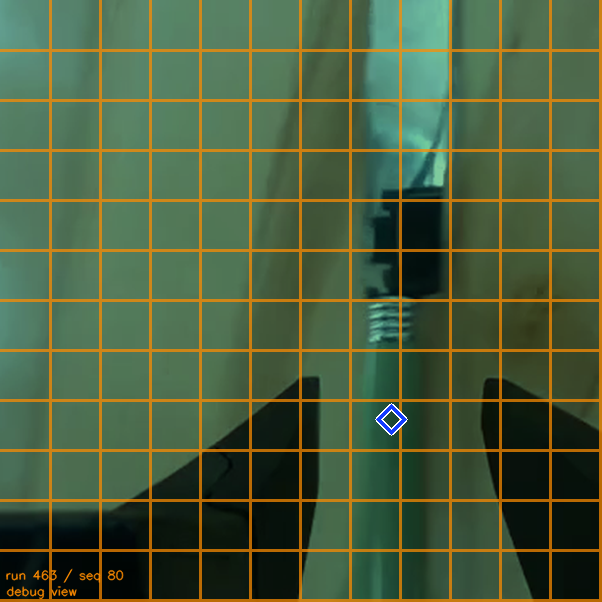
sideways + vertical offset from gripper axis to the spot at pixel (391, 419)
0.1 cm to the left; 1.2 cm down
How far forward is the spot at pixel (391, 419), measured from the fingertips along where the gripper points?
roughly 1.3 cm
